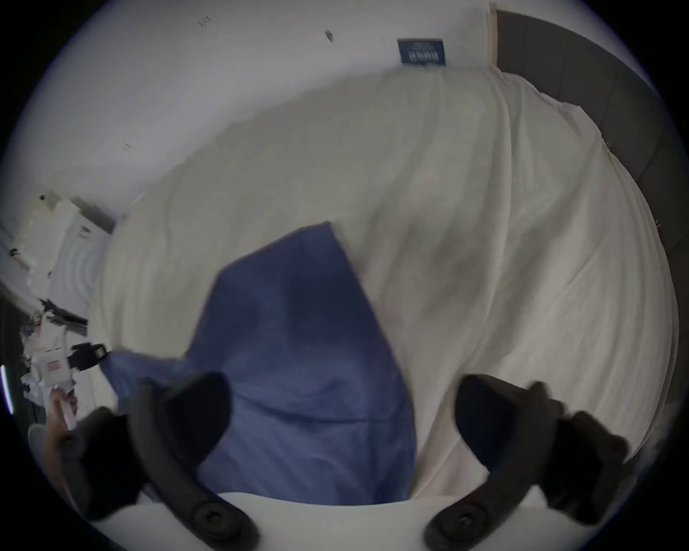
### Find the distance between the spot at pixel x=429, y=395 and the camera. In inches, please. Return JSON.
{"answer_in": 4.8}

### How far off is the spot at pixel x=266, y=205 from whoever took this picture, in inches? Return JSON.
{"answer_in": 9.6}

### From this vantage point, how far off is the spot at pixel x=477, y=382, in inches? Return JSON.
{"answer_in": 2.6}

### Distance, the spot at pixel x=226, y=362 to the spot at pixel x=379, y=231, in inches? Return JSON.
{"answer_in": 7.9}

